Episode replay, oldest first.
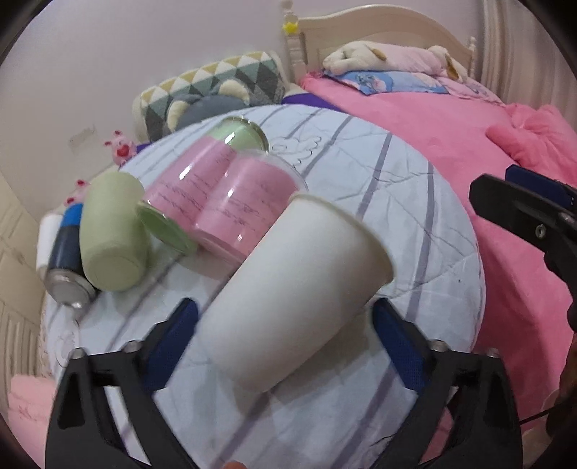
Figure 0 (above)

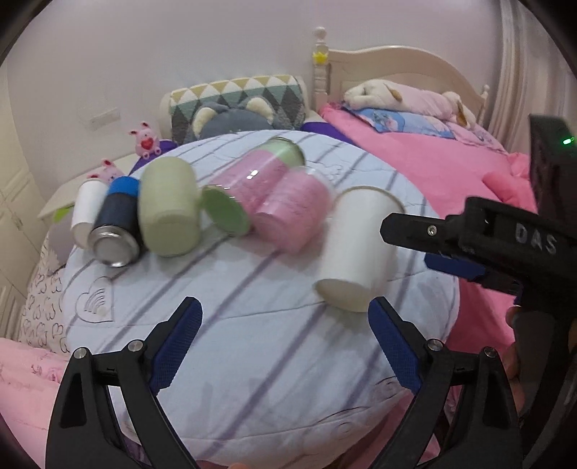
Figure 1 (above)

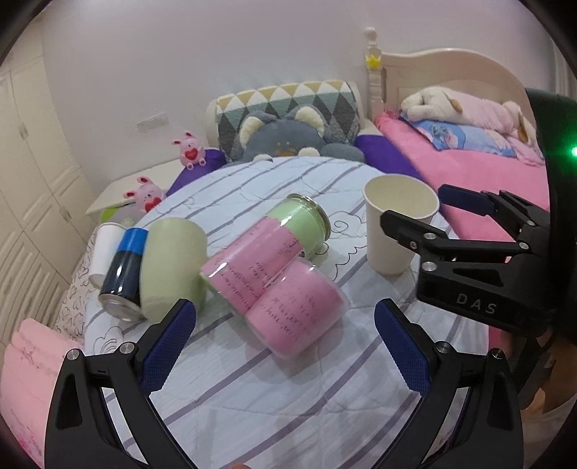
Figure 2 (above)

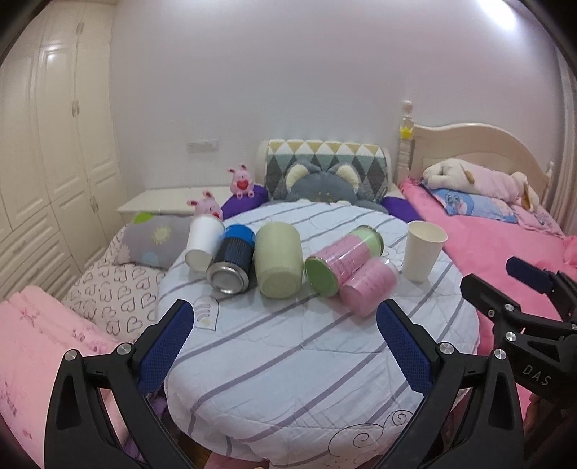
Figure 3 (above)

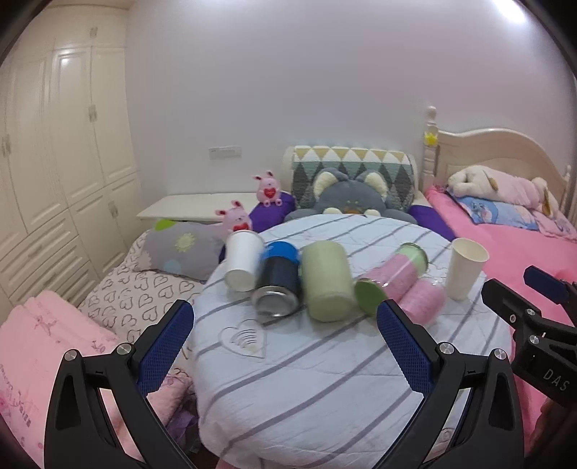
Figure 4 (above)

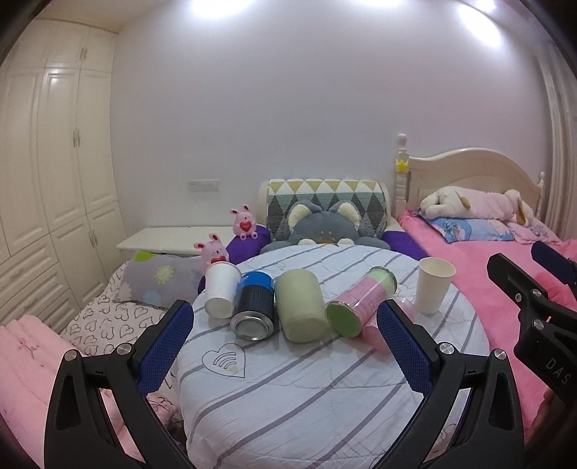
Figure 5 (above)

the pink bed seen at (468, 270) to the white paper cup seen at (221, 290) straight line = 895 mm
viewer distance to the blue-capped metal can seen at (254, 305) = 303 mm
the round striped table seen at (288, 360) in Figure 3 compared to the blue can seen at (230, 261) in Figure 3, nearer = The round striped table
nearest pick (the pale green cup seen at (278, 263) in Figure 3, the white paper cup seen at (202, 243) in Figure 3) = The pale green cup
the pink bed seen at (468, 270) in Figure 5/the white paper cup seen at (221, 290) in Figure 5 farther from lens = The pink bed
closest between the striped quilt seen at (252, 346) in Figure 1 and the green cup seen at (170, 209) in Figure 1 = The striped quilt
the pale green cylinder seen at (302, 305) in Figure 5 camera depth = 297 mm
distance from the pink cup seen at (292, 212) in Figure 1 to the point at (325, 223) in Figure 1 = 69 mm
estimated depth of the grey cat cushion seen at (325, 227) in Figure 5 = 1035 mm
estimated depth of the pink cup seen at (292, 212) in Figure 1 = 188 mm
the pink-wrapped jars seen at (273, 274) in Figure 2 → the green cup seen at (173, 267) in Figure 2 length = 98 mm
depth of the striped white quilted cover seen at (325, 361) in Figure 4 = 234 mm
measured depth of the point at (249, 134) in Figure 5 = 1235 mm
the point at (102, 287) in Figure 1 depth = 181 mm
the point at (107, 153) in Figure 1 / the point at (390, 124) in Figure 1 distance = 1647 mm
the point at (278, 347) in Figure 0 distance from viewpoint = 83 mm
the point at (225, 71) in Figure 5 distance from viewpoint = 1072 mm
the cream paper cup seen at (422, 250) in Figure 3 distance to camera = 289 mm
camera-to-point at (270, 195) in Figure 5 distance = 1206 mm
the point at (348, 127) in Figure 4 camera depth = 1105 mm
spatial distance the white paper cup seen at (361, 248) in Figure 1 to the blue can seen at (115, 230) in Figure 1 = 224 mm
